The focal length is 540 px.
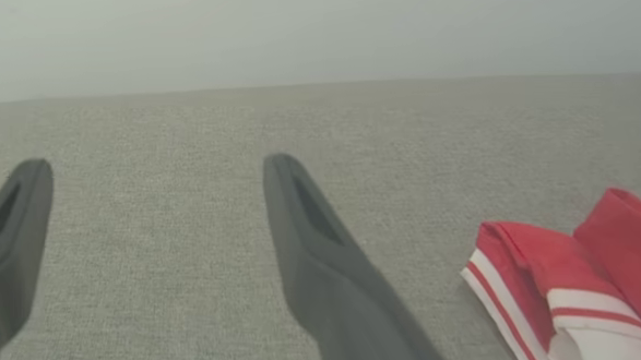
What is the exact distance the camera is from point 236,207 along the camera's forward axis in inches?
13.06

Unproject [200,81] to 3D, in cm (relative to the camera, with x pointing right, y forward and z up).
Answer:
(-16.0, 70.6, 13.4)

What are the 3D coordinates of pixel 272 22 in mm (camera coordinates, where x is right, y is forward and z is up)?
(-59, 675, 201)

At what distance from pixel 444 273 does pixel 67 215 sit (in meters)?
0.220

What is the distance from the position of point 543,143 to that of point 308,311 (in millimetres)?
360

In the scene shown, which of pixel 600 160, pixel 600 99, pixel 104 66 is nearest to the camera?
pixel 600 160

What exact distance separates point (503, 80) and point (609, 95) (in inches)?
3.12

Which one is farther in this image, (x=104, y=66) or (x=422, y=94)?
(x=104, y=66)

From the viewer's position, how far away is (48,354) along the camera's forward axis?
0.768 feet

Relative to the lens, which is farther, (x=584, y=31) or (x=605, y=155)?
(x=584, y=31)

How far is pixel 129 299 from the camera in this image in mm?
265

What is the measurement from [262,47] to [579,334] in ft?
1.769

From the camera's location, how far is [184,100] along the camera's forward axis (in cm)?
47.9

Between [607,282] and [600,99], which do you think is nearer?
[607,282]

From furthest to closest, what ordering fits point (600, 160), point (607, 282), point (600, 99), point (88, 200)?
point (600, 99) > point (600, 160) > point (88, 200) > point (607, 282)

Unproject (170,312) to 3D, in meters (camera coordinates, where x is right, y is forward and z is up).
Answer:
(-0.073, 0.261, -0.066)

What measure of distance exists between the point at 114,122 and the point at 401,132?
23.3cm

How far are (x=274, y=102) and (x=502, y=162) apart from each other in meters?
0.185

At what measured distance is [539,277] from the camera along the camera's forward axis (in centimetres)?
25.4

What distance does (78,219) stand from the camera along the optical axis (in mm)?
312

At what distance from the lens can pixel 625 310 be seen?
0.244 m

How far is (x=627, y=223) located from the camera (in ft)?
0.800

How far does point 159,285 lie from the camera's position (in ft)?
0.898
